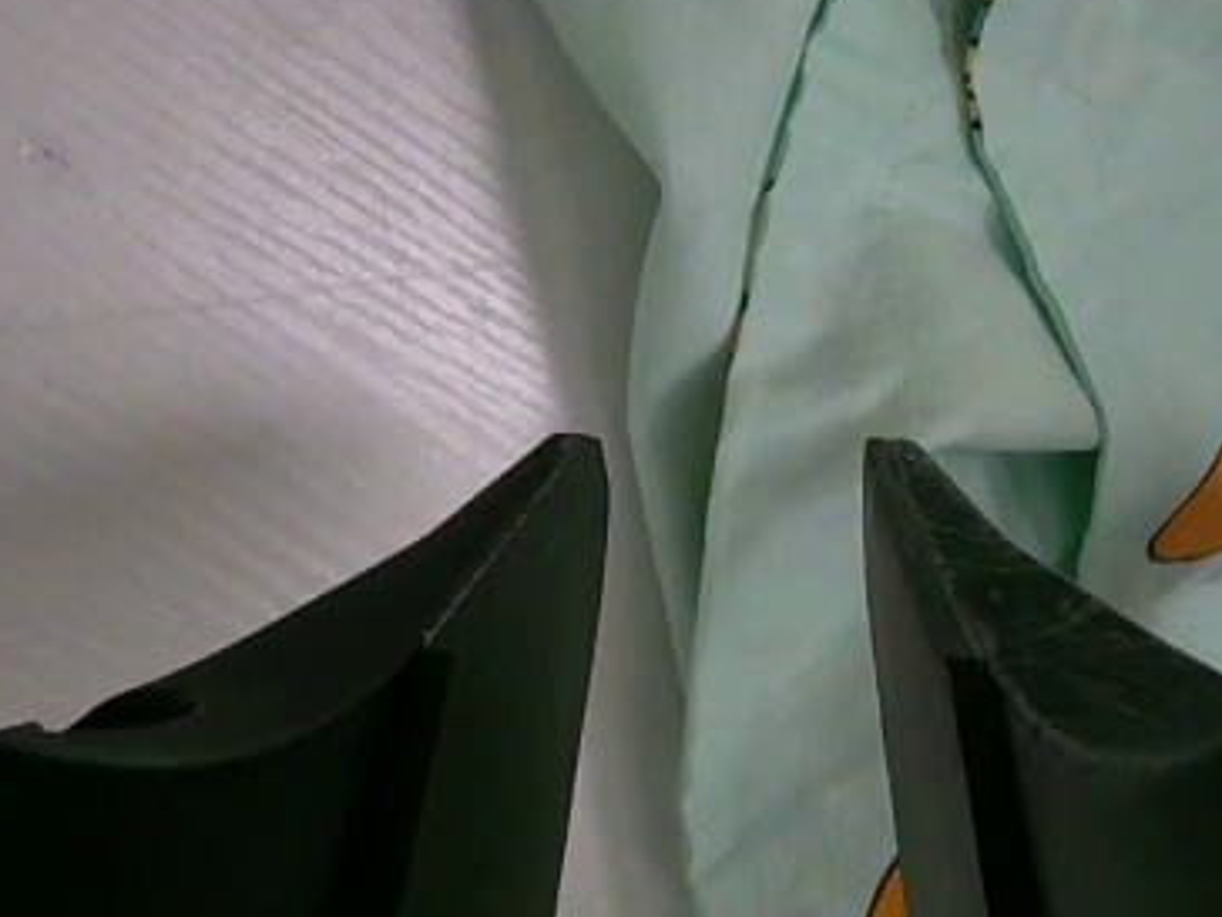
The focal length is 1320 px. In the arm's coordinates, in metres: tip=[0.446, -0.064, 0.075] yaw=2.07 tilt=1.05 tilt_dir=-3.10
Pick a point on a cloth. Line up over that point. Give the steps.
Cloth: at (1122, 115)
Spot straight below the gripper: (489, 429)
Error right in the image ≈ 0.121 m
Error up in the image ≈ 0.056 m
Image right, in the arm's axes = (cos(yaw), sin(yaw)) = (cos(2.07), sin(2.07)) = (-0.479, 0.878)
Image up, in the arm's axes = (-sin(yaw), cos(yaw)) = (-0.878, -0.479)
Move = error right * image right + error up * image up = 0.121 * (-0.479, 0.878) + 0.056 * (-0.878, -0.479) = (-0.107, 0.079) m
Goal = tip + move = (0.446, -0.064) + (-0.107, 0.079) = (0.339, 0.015) m
Length of the move = sqrt((-0.107)^2 + 0.079^2) = 0.133 m
Already lined up (within 0.02 m)? 0.133 >= 0.02, so no
